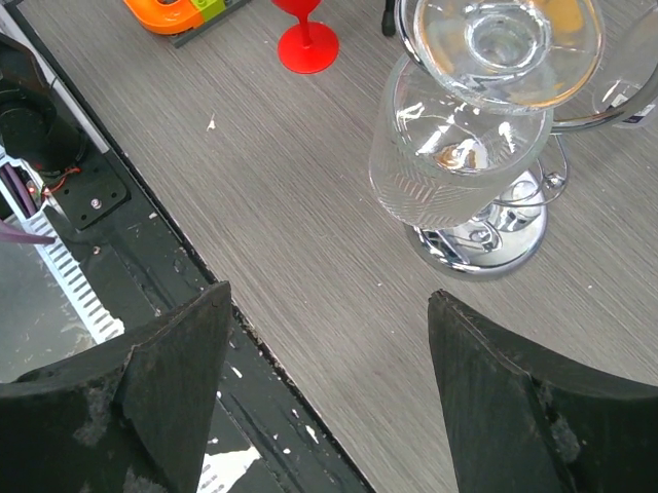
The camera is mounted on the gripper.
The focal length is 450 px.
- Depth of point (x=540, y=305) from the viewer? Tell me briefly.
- Roughly 441 millimetres.
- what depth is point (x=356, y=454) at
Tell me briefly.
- 415 millimetres, roughly.
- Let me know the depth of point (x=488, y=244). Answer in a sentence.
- The camera is 439 millimetres from point (x=488, y=244).
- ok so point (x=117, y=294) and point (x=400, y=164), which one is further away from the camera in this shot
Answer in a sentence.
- My answer is point (x=117, y=294).
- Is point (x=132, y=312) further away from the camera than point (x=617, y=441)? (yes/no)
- yes
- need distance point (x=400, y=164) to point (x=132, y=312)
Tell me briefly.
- approx 383 millimetres
